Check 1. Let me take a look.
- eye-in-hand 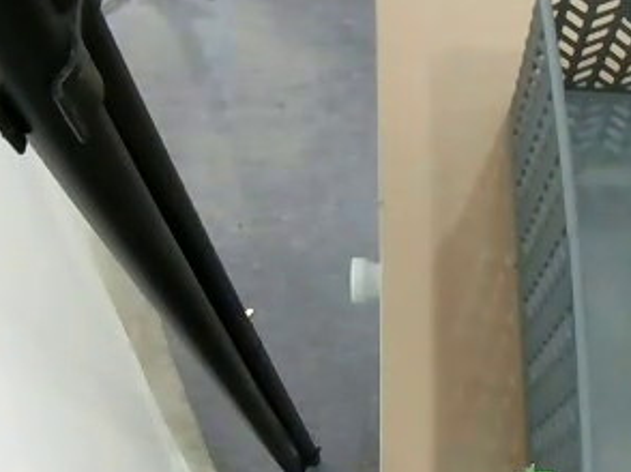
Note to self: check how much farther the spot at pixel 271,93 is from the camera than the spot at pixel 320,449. approx. 25.5 centimeters
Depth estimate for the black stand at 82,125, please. approx. 20.8 centimeters
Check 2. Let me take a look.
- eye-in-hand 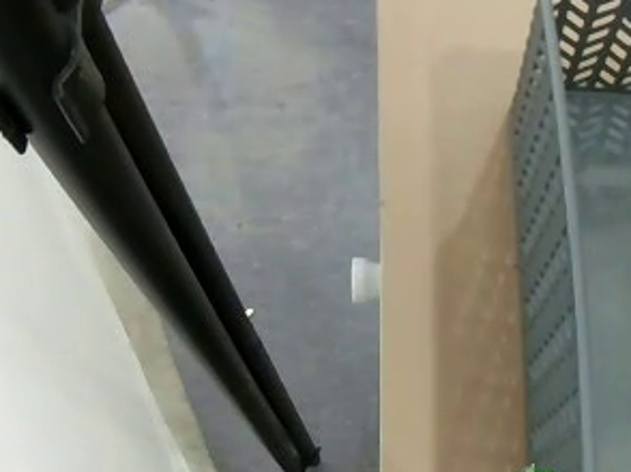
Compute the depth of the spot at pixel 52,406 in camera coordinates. approx. 81.8 centimeters
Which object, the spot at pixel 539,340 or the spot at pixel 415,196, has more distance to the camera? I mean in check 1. the spot at pixel 415,196
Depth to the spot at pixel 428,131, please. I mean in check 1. approx. 45.7 centimeters
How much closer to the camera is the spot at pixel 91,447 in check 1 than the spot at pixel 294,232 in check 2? 52.7 centimeters
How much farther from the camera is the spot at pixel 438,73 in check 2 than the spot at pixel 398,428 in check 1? 8.6 centimeters
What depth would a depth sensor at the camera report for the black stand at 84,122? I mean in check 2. approx. 20.9 centimeters
